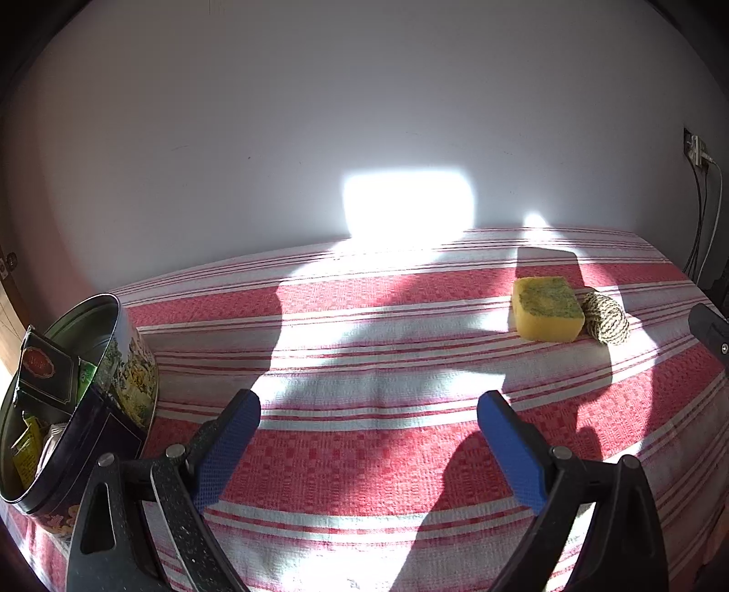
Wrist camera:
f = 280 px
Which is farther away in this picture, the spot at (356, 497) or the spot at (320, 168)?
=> The spot at (320, 168)
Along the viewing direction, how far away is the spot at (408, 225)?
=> Around 0.376 m
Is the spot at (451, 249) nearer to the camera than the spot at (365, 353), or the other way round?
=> The spot at (365, 353)
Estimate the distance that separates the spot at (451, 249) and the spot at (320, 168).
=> Around 0.195 m
